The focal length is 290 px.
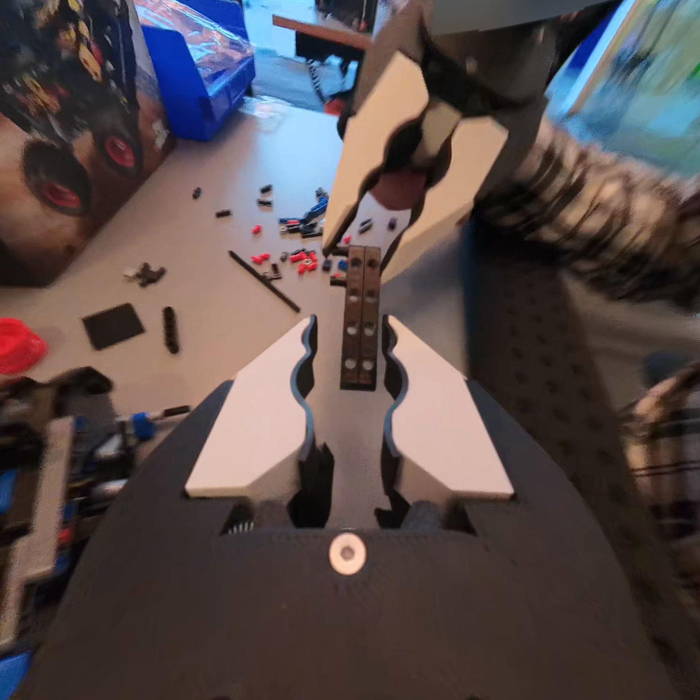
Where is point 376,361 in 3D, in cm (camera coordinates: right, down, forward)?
(1.1, 0.5, 12.9)

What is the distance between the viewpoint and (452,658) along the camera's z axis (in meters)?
0.039

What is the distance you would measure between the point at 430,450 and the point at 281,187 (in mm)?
366

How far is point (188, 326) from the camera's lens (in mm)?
223

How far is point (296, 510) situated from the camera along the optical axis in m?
0.159

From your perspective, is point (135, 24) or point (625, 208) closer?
point (625, 208)

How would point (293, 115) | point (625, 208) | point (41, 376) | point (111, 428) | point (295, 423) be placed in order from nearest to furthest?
point (295, 423)
point (111, 428)
point (41, 376)
point (625, 208)
point (293, 115)

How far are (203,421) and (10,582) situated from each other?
8.6 centimetres

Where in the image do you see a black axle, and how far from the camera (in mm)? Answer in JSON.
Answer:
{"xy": [265, 282], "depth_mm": 253}

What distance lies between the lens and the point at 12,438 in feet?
0.326

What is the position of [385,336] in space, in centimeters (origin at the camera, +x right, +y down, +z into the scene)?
(1.5, -0.6, 12.3)

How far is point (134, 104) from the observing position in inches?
11.44

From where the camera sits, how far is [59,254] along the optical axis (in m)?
0.232

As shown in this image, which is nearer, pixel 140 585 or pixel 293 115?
pixel 140 585

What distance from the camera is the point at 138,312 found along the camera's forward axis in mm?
225

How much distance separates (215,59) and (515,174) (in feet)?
1.321

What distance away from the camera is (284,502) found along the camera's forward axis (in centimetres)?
7.2

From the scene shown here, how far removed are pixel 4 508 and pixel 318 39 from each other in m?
1.748
